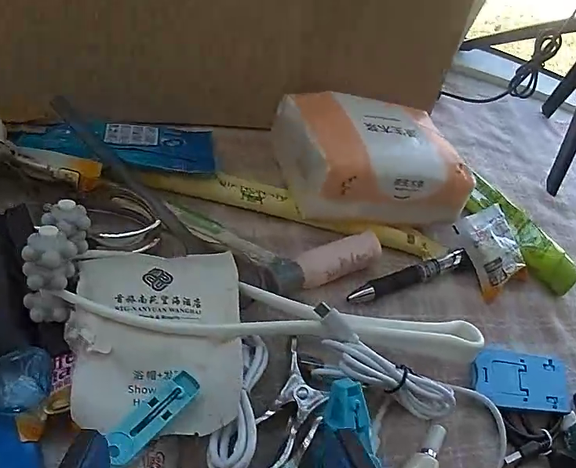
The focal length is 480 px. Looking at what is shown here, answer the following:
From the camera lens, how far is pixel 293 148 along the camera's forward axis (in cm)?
28.5

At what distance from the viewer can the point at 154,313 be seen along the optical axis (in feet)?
0.66

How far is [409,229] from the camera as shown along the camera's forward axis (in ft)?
1.00

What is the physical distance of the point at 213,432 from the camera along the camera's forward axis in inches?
7.23

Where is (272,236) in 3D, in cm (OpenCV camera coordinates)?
(-0.9, 0.1, 27.9)

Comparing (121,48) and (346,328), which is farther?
(121,48)

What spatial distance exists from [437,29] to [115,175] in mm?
230

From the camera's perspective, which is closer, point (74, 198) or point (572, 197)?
point (74, 198)

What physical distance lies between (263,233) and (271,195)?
24 mm

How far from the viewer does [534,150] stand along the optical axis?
444 millimetres

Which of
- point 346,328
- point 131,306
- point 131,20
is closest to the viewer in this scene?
point 131,306

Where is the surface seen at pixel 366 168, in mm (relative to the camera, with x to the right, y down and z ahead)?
(43, -36, 259)

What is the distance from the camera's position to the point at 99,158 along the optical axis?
0.811 ft

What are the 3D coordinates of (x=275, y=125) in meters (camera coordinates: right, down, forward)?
(-0.007, -0.070, 0.308)

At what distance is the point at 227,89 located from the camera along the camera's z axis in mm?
302

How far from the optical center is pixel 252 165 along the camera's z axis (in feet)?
1.01

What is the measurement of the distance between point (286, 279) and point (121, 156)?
114 mm

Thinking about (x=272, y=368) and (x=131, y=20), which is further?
(x=131, y=20)

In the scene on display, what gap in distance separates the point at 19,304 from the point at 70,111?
4.65 inches

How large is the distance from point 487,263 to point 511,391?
3.35 inches

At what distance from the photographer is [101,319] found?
0.19 meters

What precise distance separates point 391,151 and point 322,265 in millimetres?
78

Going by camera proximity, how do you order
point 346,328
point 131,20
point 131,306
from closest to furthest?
point 131,306 → point 346,328 → point 131,20
